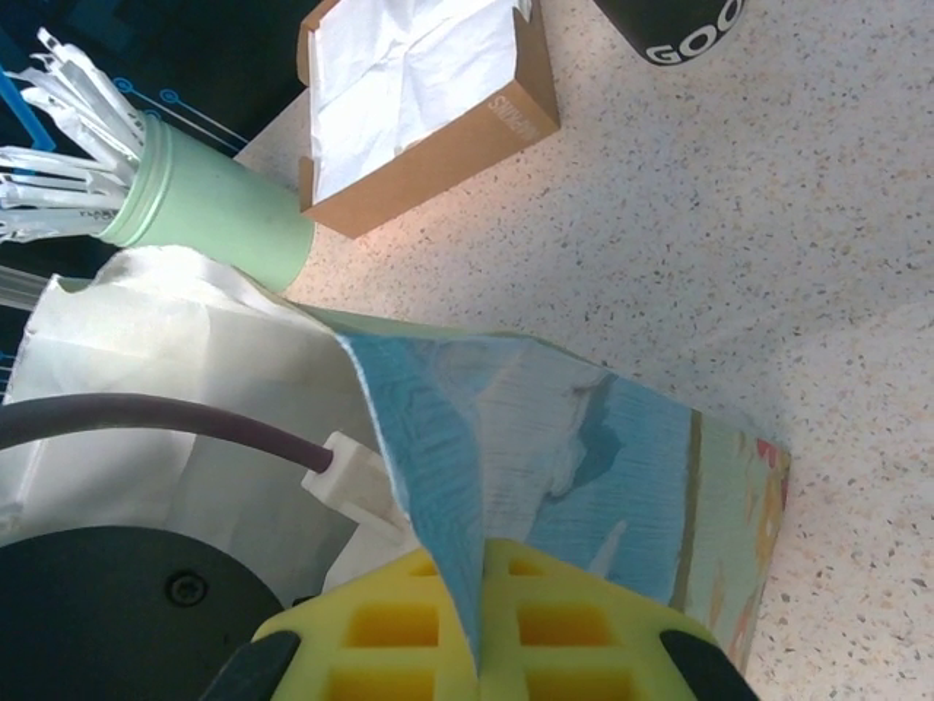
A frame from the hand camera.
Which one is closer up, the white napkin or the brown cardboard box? brown cardboard box
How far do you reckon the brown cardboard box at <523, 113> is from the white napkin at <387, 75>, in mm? 138
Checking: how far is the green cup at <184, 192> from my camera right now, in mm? 440
